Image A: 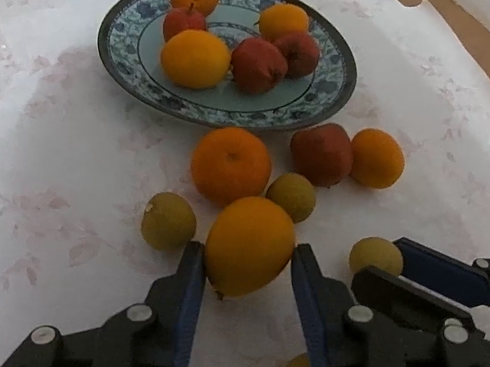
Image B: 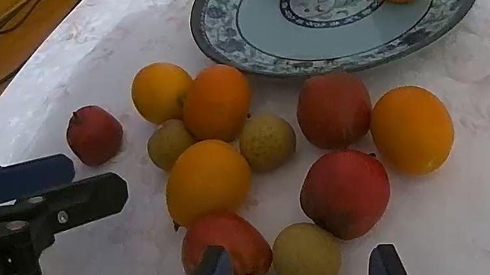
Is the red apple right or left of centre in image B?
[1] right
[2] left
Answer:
1
